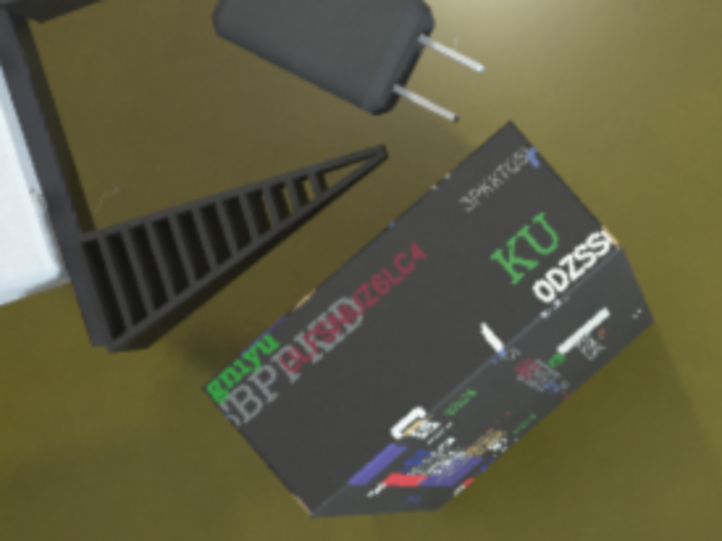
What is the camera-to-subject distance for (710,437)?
0.607m

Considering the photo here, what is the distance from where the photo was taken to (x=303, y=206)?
18.02 inches

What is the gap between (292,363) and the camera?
0.440m

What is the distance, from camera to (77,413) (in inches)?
25.40

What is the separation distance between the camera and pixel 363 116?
0.639m

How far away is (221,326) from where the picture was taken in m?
0.640
